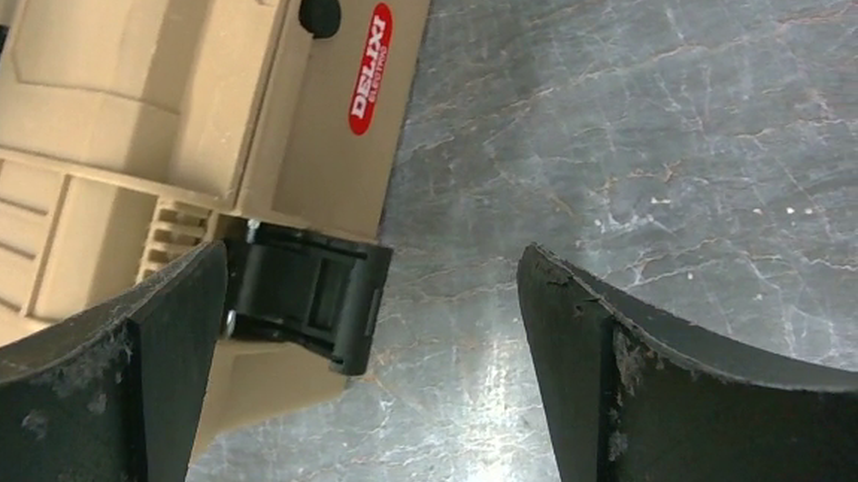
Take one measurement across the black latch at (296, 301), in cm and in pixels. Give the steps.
True size ≈ 3.9 cm
Endpoints: (288, 340), (312, 234)
Size in pixels = √((312 - 288)² + (340 - 234)²) = 109 px
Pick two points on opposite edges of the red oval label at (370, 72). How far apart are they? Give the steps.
True size ≈ 7.5 cm
Endpoints: (355, 133), (387, 7)
Size in pixels = √((387 - 355)² + (133 - 7)²) = 130 px
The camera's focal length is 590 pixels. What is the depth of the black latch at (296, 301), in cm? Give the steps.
Distance = focal length × true size / size in pixels = 590 × 3.9 / 109 = 21.1 cm
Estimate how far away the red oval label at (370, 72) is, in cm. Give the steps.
Distance = focal length × true size / size in pixels = 590 × 7.5 / 130 = 34.0 cm
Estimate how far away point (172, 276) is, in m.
0.119
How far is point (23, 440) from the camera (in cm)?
6.5
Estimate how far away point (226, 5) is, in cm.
23.0
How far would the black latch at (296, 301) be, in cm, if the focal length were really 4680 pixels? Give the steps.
Distance = focal length × true size / size in pixels = 4680 × 3.9 / 109 = 167.4 cm
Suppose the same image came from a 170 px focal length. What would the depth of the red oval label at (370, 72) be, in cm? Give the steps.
Distance = focal length × true size / size in pixels = 170 × 7.5 / 130 = 9.8 cm
